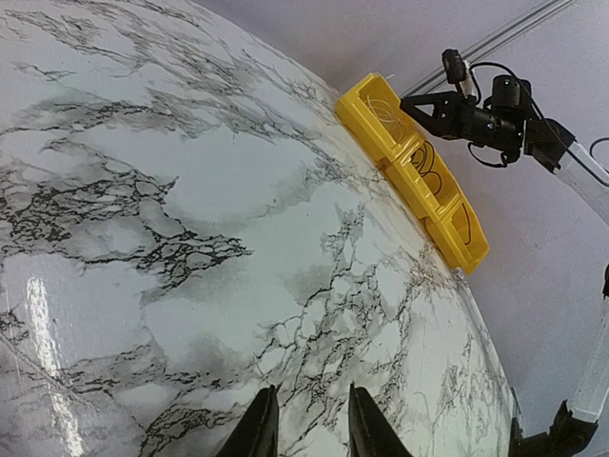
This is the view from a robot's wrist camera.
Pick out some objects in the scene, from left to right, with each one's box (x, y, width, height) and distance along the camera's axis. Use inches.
- yellow plastic bin: [336, 73, 89, 96], 17.2 in
- yellow plastic bin: [384, 142, 78, 80], 21.1 in
- yellow plastic bin: [424, 198, 65, 76], 19.5 in

